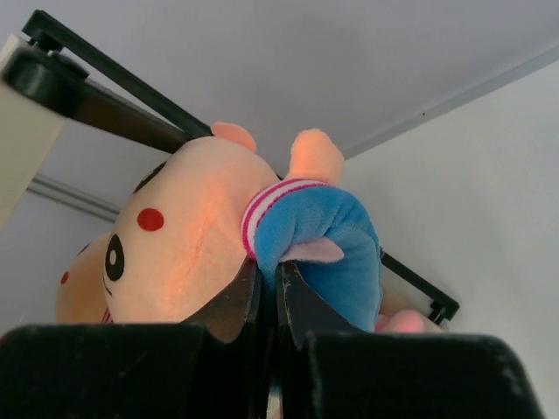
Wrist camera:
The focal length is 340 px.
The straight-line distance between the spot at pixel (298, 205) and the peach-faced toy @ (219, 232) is 3 centimetres.
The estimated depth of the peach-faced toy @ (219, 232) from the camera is 14 centimetres.
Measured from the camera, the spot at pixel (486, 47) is 44 centimetres away.
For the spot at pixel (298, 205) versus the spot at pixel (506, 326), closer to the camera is the spot at pixel (298, 205).
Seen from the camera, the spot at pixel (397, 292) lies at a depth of 42 centimetres.
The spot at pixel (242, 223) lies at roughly 13 centimetres from the camera.
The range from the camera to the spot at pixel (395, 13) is 40 centimetres.
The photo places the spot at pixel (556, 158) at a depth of 38 centimetres.
